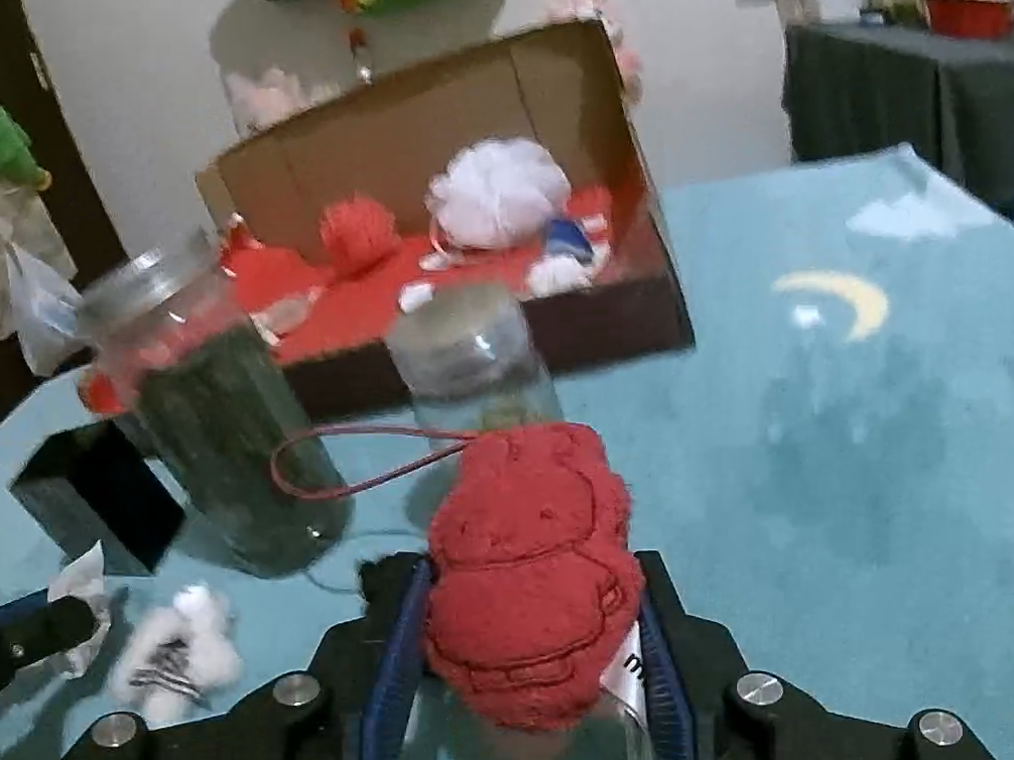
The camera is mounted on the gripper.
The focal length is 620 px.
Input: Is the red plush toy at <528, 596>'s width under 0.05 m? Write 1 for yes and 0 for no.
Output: 1
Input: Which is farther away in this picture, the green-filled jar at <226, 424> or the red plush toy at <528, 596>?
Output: green-filled jar
